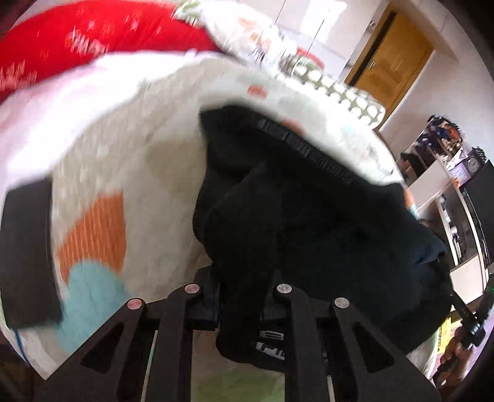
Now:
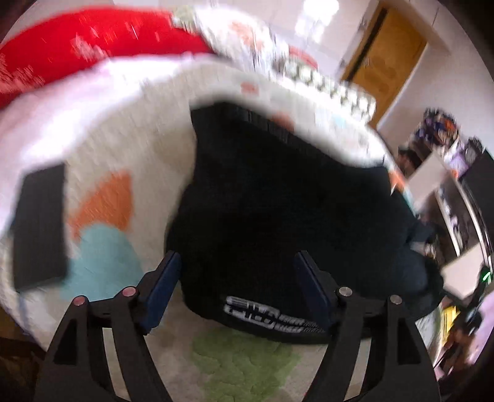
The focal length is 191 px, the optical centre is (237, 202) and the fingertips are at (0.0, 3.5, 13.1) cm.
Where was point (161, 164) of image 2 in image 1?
[158, 184]
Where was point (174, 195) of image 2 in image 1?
[174, 225]
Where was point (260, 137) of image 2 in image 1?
[275, 147]
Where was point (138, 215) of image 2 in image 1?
[131, 251]
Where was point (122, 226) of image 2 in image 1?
[114, 264]
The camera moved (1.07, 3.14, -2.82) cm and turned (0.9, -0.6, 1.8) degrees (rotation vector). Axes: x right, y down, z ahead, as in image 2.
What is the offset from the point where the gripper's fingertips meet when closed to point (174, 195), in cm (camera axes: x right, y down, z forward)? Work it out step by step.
Match in image 1: (174, 225)
Lens distortion: small
With the camera's turn undone = (174, 225) rotated by (-0.9, 0.6, -1.8) degrees = (177, 230)
Shift in y = 230 - 195 = 35 px
Pixels from centre = 230 - 202 = 28 px
Depth = (focal length * move down - pixels from centre * move ahead) / shift = (191 * 3.14 - 28 * (-2.82)) / 35 = (599.74 - (-78.96)) / 35 = 678.7 / 35 = 19.4 cm
Right of the camera ~ -6.6 cm
Down from the camera ~ -0.7 cm
Offset = (right, down, depth) - fingertips = (-6.6, -0.7, 19.4) - (0.0, 3.5, 13.1) = (-6.6, -4.2, 6.3) cm
Between the fingers? no
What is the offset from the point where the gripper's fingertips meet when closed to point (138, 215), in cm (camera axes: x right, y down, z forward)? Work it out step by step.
Match in image 1: (131, 251)
Lens distortion: too large to triangulate
Depth by eye ~ 16.1 cm
Right of the camera ~ -9.3 cm
Down from the camera ~ 1.3 cm
Offset = (right, down, depth) - fingertips = (-9.3, 1.3, 16.1) - (0.0, 3.5, 13.1) = (-9.3, -2.2, 3.0) cm
Between the fingers? no
